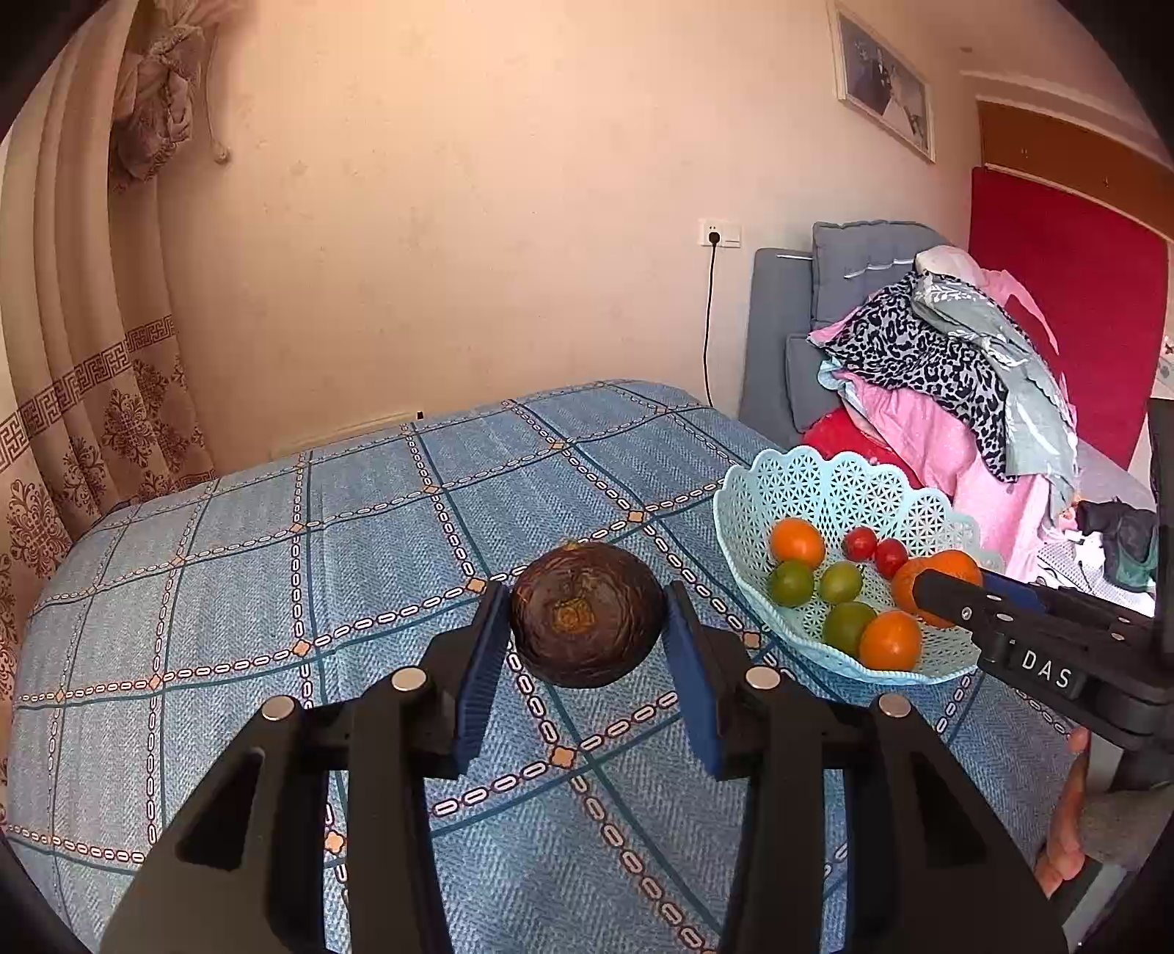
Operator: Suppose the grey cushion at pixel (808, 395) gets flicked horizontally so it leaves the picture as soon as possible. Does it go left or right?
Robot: right
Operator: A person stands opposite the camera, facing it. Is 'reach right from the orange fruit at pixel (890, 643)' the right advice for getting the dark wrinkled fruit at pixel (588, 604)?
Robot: yes
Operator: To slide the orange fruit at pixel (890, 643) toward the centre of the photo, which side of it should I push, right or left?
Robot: right
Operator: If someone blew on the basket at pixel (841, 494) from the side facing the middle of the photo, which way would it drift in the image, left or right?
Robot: right
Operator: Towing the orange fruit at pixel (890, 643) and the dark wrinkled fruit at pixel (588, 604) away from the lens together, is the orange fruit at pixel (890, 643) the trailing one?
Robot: no
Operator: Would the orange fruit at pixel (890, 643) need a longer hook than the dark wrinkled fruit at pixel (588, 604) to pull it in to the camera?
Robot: yes
